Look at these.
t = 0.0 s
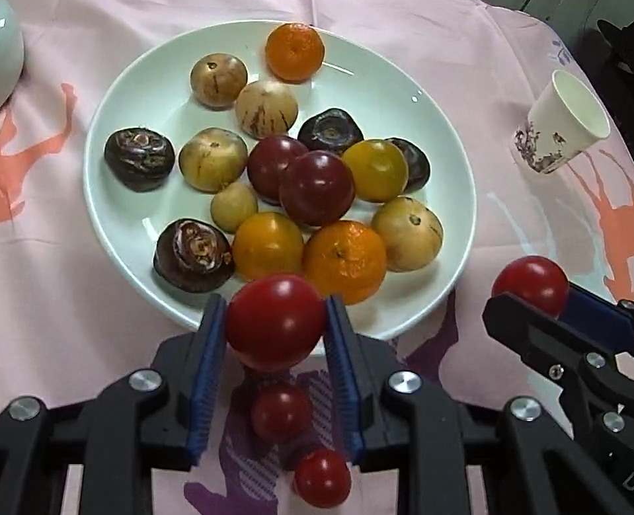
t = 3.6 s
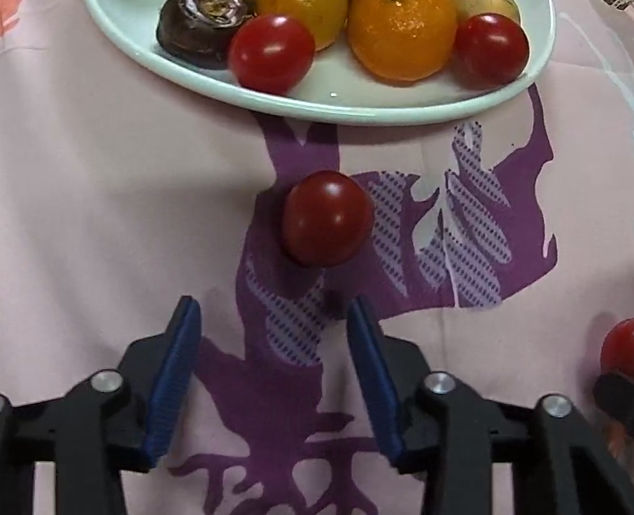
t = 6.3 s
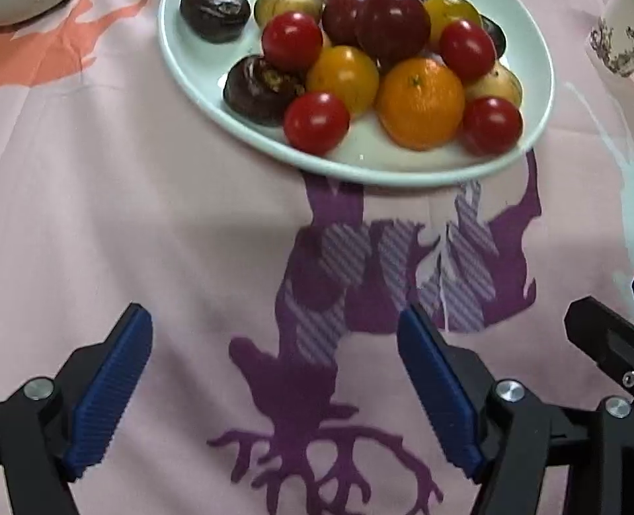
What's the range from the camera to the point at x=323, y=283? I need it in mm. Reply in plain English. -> About 188 mm from the camera.
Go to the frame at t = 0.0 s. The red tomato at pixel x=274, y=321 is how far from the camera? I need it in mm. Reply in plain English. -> It's roughly 114 mm from the lens.
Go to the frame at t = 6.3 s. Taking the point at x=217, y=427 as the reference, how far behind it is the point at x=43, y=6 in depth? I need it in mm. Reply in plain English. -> I'd say 43 mm.
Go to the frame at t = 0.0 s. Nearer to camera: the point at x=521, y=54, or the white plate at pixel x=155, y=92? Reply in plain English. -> That's the white plate at pixel x=155, y=92.
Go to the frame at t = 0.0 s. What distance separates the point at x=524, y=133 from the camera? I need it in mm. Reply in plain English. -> I'd say 317 mm.
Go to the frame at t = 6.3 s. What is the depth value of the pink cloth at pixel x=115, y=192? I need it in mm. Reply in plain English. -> 186 mm from the camera.
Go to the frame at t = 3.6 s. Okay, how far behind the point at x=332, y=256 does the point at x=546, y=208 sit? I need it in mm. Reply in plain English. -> Just about 35 mm.
